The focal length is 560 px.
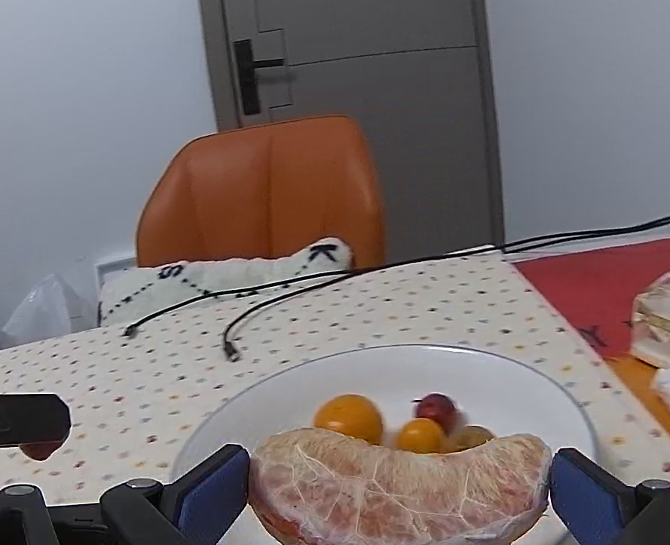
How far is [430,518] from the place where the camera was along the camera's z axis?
0.110 m

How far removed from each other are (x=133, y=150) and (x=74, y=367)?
135.2 centimetres

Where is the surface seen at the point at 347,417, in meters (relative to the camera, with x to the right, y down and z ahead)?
(0.006, 0.076, 0.290)

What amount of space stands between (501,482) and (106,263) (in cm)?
185.3

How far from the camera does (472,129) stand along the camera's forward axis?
1.790 metres

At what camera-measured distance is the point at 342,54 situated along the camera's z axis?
66.15 inches

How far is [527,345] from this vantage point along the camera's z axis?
1.309 feet

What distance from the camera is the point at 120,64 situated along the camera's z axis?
1.621 m

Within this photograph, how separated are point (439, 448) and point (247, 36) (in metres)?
1.619

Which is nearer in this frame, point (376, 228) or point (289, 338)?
point (289, 338)

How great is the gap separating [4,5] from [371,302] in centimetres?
177.3

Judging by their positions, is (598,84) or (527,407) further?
(598,84)

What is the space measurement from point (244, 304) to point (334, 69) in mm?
1292

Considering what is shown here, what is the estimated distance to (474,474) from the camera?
0.119m

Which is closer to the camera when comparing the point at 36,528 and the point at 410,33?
the point at 36,528

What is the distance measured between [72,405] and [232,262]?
0.526 m

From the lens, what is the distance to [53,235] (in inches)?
68.96

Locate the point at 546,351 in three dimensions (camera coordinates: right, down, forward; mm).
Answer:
(152, 56, 385)

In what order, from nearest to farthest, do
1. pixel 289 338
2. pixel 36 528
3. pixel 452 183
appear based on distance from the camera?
pixel 36 528 < pixel 289 338 < pixel 452 183

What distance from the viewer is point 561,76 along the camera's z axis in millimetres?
1274

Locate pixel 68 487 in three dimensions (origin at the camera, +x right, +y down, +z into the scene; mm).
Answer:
(-181, 136, 324)

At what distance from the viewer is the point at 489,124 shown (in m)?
1.784

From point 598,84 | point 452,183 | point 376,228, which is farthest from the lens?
point 452,183
